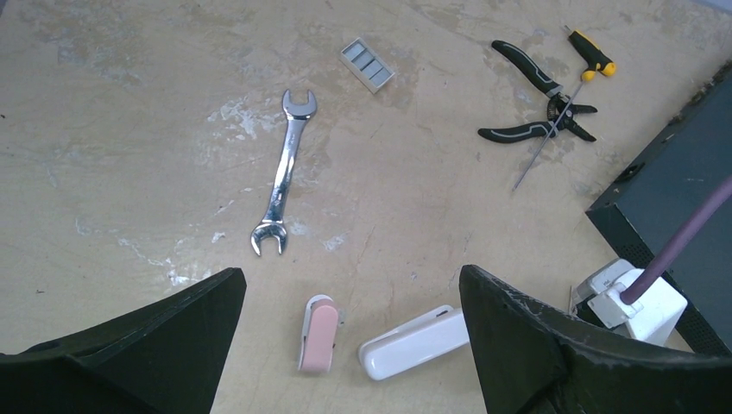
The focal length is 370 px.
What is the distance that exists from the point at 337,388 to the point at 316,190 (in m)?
0.187

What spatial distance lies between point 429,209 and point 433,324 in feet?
0.408

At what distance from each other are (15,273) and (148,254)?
9.5 centimetres

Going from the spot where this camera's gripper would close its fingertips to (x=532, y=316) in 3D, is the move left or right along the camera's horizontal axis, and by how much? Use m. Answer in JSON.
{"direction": "right", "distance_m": 0.047}

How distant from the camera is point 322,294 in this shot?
0.350 metres

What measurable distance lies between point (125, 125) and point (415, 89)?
0.959ft

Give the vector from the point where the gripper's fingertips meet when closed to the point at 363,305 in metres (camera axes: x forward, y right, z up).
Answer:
(0.209, 0.000, -0.067)

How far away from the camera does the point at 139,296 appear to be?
1.024ft

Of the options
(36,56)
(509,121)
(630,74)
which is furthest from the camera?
(630,74)

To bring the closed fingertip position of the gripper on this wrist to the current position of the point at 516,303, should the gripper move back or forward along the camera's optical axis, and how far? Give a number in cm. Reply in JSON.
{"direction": "back", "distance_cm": 4.8}

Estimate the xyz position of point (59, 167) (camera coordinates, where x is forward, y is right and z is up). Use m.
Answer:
(0.316, -0.268, 0.037)

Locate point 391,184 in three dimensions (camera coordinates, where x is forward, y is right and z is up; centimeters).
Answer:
(38.8, 2.1, 2.7)

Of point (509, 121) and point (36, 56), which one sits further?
point (509, 121)

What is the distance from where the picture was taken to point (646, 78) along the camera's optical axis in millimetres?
513

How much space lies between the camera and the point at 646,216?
40.8 cm

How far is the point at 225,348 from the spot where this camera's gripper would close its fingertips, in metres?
0.053

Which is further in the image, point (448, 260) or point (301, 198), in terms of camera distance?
point (448, 260)

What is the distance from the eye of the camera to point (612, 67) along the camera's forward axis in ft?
1.585

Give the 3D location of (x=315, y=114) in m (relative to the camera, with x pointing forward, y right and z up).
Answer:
(0.382, -0.058, 0.099)

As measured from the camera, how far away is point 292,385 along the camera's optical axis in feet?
1.077

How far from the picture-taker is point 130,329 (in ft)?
0.273

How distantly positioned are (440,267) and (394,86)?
8.03 inches

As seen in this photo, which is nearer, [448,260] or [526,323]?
[526,323]

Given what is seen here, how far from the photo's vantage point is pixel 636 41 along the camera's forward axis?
1.712 ft

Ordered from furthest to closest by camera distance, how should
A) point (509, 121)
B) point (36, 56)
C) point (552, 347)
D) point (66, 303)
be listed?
1. point (509, 121)
2. point (36, 56)
3. point (66, 303)
4. point (552, 347)

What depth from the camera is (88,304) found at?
11.88 inches

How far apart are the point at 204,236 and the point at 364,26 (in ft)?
0.935
